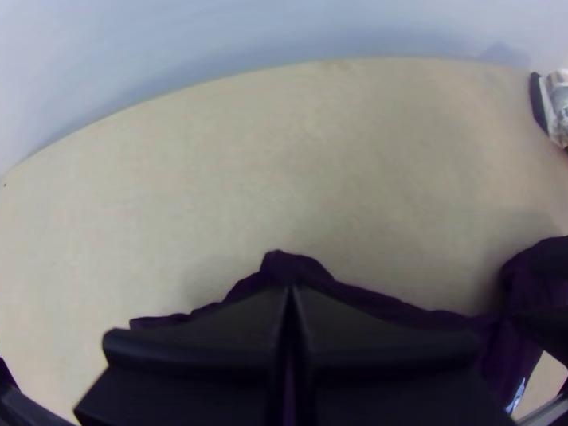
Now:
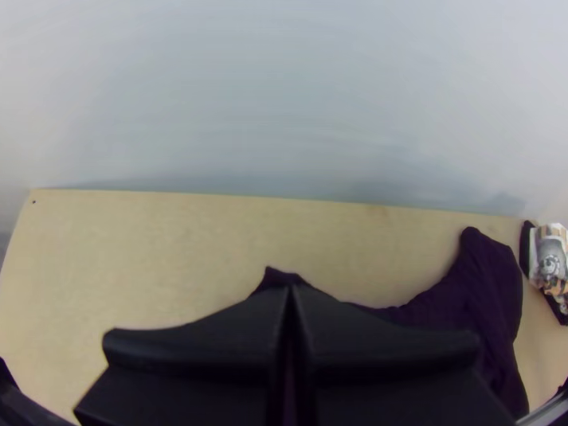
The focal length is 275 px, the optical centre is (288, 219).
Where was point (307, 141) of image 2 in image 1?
[221, 11]
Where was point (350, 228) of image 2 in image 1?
[301, 88]
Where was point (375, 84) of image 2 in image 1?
out of view
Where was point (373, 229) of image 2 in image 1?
[331, 85]
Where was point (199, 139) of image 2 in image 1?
[111, 55]
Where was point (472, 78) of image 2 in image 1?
out of view
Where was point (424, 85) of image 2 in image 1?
out of view
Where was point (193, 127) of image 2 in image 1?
[99, 47]
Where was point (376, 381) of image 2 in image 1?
on the gripper
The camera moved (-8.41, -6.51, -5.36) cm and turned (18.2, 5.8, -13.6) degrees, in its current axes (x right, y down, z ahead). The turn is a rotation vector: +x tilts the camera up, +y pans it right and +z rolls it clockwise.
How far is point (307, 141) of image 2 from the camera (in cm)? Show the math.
In image 1: (221, 11)
Lens distortion: too large to triangulate
Estimated depth ≈ 36.1 cm
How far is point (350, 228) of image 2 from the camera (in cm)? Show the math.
In image 1: (301, 88)
Lens distortion: too large to triangulate
Estimated depth ≈ 40.1 cm
